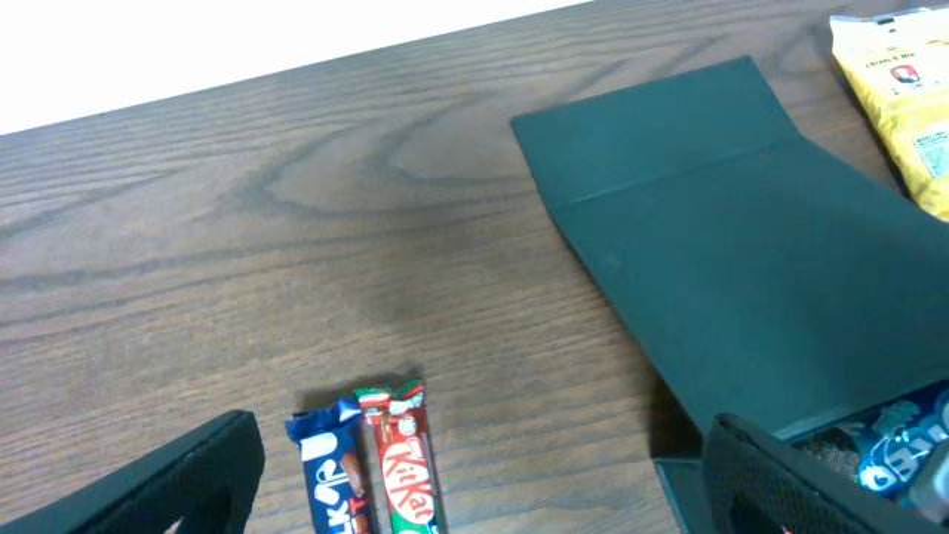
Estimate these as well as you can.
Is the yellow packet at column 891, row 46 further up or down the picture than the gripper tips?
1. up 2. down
1. up
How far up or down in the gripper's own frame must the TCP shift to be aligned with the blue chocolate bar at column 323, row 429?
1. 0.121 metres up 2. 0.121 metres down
2. 0.121 metres down
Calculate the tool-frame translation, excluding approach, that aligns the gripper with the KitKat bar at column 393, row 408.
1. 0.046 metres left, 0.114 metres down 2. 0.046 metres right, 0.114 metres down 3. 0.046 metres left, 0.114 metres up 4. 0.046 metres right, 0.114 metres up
1. 0.046 metres left, 0.114 metres down
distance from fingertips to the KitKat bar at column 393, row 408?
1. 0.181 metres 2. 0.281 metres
1. 0.181 metres
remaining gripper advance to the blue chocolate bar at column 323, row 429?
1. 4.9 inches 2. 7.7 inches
1. 4.9 inches
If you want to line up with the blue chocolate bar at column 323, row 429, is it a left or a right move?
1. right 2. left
2. left
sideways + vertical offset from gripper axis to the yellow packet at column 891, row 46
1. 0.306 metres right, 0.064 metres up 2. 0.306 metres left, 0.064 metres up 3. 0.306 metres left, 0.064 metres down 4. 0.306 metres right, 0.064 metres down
1. 0.306 metres right, 0.064 metres up
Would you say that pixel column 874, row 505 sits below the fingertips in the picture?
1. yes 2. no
1. yes
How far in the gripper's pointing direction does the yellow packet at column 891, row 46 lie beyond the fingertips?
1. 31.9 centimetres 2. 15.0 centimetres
1. 31.9 centimetres
